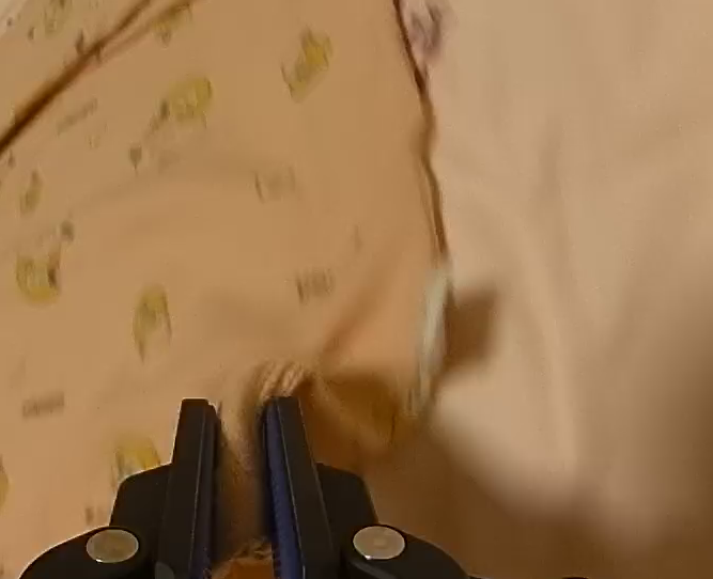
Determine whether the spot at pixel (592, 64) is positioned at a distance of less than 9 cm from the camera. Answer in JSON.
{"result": false}

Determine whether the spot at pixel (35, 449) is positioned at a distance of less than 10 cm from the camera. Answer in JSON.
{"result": false}

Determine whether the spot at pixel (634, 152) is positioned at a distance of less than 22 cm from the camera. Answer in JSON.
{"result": true}

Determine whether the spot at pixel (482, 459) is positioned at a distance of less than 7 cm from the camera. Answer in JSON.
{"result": false}

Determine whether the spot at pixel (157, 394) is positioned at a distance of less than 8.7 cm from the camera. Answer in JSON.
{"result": false}

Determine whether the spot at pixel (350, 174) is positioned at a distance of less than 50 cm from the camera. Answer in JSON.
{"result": true}

